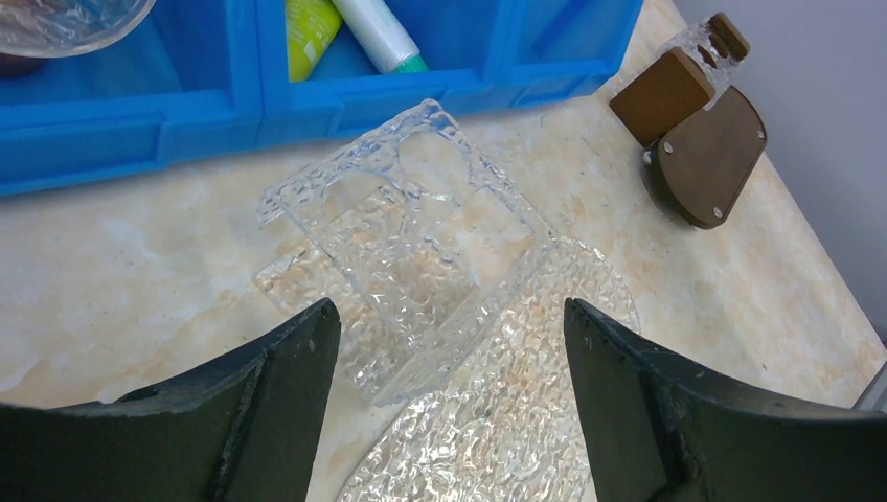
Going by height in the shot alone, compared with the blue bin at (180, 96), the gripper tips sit lower.
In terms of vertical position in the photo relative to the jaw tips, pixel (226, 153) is further up.
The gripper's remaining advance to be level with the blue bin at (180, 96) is 87 millimetres.
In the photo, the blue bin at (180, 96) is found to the left of the gripper.
